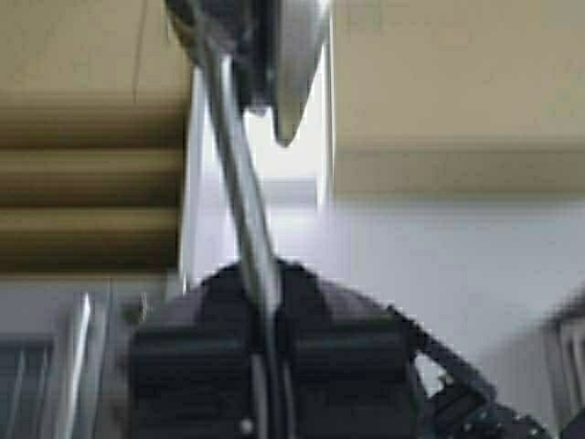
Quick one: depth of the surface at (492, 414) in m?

Estimated at 0.353 meters.

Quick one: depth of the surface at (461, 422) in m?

Estimated at 0.342 meters.

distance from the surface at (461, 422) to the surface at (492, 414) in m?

Looks like 0.024 meters.

